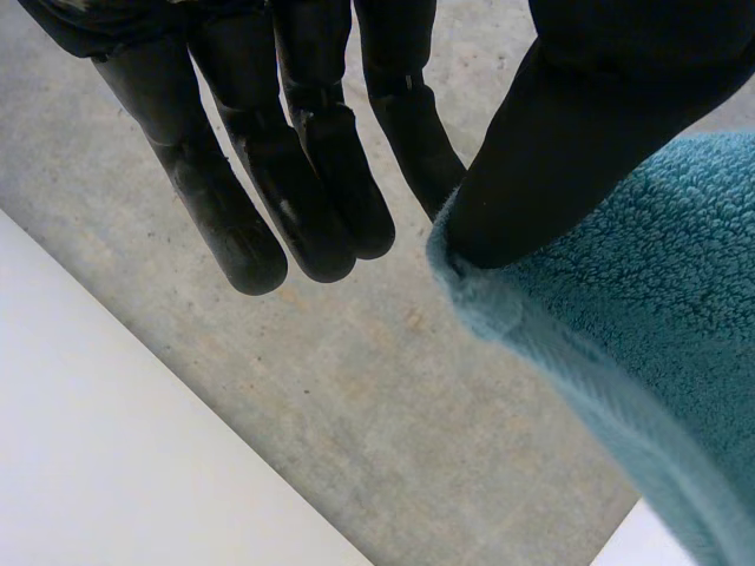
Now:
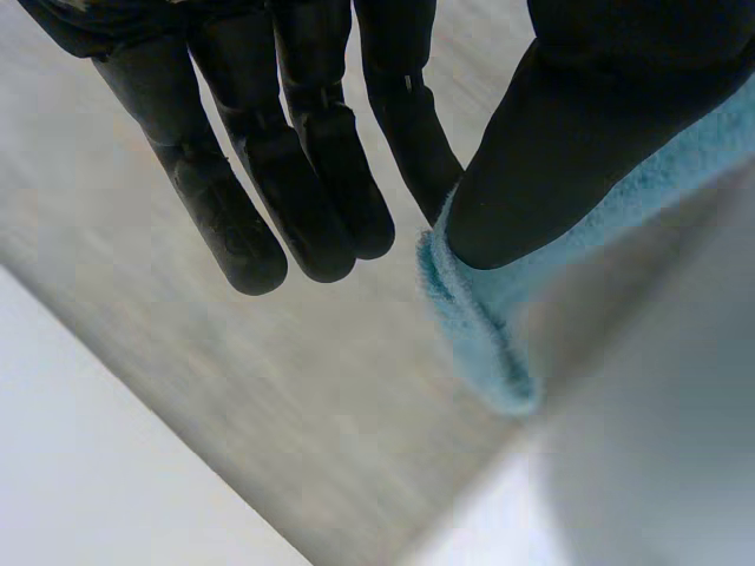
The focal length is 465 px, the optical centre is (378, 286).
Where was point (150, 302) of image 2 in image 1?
[292, 406]
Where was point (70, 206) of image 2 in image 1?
[228, 333]
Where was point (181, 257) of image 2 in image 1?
[314, 368]
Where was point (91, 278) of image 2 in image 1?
[246, 389]
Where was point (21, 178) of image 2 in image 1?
[192, 314]
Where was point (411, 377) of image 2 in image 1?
[508, 459]
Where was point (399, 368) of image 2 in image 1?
[498, 451]
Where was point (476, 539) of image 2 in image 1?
out of view
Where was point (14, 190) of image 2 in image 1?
[187, 323]
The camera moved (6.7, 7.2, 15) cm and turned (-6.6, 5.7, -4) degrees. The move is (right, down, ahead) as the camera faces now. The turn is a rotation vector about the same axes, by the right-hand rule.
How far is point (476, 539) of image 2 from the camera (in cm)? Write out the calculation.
Match in image 1: out of view, so can't triangulate
Depth ≈ 52.1 cm
